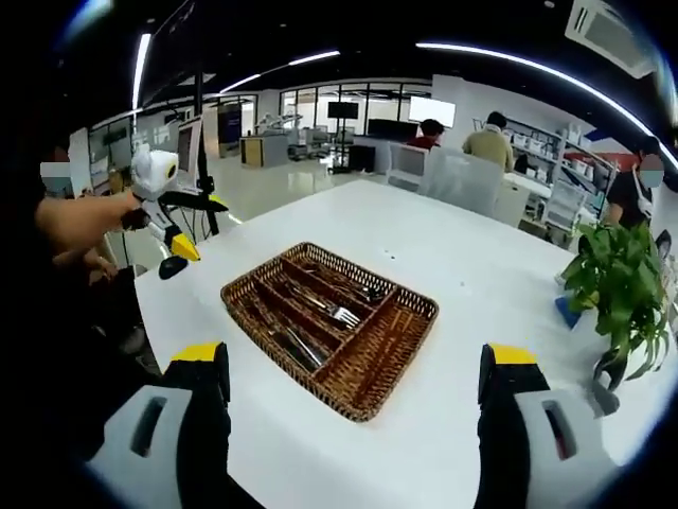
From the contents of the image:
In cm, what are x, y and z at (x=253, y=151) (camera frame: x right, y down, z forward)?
(-233.7, -226.0, 458.9)

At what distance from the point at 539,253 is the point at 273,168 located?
525.3cm

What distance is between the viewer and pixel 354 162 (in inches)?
182.68

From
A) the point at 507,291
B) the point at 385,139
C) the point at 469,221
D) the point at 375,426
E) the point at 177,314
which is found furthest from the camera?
the point at 385,139

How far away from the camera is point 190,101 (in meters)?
4.156

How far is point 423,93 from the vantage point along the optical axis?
14.940ft

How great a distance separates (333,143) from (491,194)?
526.9cm

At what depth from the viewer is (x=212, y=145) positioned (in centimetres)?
496.4

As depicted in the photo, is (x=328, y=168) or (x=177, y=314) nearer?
(x=177, y=314)

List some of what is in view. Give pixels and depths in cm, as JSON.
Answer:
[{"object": "fork", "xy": [331, 309], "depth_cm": 41.6}, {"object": "tray", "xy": [397, 361], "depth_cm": 33.0}]

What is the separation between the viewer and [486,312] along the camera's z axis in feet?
1.400

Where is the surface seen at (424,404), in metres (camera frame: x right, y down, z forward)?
(0.109, 0.240, 0.264)

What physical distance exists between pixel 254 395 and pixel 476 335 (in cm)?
41.6

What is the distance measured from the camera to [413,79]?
4.495 m

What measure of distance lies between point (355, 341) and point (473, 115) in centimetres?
575.4

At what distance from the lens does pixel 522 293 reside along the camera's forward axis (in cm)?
47.7

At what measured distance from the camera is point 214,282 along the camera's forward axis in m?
0.461

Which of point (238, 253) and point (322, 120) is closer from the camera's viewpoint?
point (238, 253)
